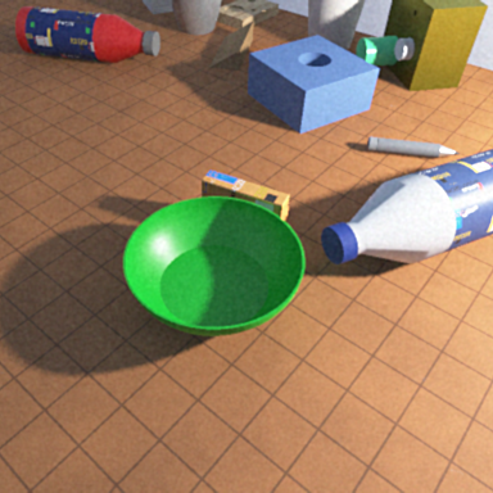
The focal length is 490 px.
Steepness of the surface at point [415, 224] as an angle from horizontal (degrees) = 52
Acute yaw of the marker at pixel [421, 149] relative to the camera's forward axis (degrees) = 84
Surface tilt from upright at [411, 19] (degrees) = 1
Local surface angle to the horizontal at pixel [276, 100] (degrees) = 90
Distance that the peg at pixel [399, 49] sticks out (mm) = 12
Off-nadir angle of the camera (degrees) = 45
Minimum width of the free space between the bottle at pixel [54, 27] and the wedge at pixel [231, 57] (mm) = 71
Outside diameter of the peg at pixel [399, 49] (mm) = 24
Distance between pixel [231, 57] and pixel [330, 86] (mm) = 176
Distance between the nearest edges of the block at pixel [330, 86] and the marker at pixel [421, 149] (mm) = 56
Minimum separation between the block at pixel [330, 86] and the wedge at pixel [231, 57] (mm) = 57
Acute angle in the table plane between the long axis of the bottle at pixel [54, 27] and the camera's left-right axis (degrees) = 12
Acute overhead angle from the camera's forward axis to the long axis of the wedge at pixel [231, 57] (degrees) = 8
